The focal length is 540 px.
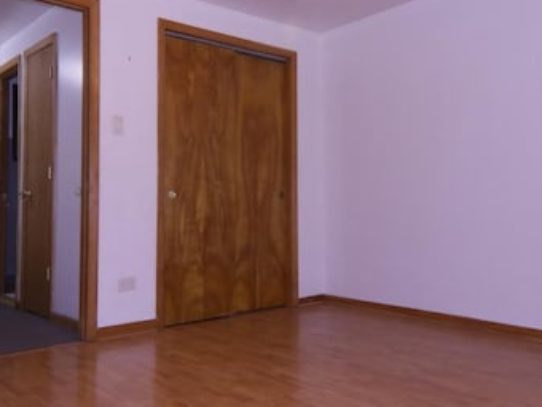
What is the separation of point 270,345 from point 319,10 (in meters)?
2.72

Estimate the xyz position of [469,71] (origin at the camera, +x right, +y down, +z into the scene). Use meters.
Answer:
(1.45, -0.97, 3.92)

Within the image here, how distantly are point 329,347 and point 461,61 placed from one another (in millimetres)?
2283

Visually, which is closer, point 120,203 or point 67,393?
point 67,393

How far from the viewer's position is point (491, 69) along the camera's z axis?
12.5 ft

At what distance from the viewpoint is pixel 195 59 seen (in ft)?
13.7

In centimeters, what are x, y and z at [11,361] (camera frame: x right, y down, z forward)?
(-148, 90, 307)

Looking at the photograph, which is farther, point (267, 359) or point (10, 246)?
point (10, 246)

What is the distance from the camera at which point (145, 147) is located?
3.84m

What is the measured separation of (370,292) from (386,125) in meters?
1.42

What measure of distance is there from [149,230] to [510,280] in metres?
2.52

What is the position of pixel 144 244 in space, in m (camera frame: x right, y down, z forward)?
(-0.90, 0.29, 3.82)

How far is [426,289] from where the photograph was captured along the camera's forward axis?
4176 millimetres

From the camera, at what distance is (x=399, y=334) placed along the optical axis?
12.2 feet

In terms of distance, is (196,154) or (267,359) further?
(196,154)

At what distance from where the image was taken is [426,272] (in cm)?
418

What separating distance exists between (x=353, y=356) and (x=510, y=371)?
0.83 meters

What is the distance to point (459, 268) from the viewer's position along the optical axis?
397cm

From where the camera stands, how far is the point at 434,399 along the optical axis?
8.14 feet

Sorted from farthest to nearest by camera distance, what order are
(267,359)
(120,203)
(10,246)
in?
(10,246), (120,203), (267,359)

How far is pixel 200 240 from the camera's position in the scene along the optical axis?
4219 millimetres

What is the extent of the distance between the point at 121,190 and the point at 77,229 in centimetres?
49

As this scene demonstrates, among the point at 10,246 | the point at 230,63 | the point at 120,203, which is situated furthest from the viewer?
the point at 10,246
